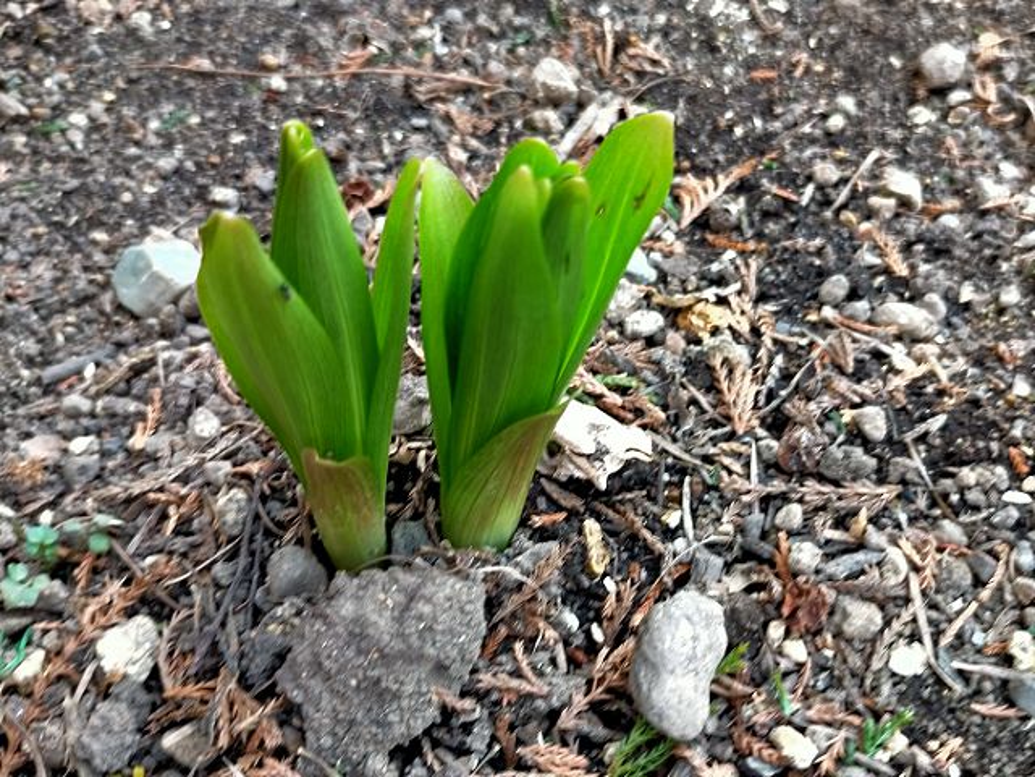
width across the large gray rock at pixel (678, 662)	2.7cm
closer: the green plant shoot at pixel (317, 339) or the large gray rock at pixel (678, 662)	the green plant shoot
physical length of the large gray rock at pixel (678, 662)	4.6cm
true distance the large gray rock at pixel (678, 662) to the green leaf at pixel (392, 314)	16.1cm
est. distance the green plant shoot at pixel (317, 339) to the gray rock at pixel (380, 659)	12.8cm
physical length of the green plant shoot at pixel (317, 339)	12.2cm
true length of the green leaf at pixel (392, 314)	9.1cm
